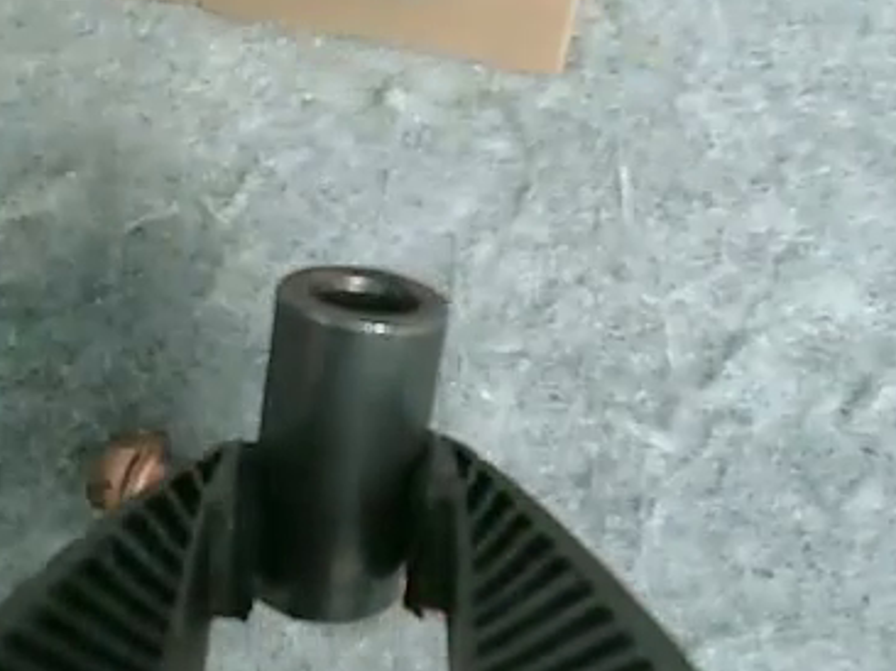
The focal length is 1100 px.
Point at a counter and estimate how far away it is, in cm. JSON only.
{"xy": [850, 292], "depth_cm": 22.5}
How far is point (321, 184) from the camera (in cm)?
24.1
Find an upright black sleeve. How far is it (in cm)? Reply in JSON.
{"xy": [353, 388], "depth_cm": 12.0}
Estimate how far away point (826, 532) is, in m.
0.21
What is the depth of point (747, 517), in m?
0.21
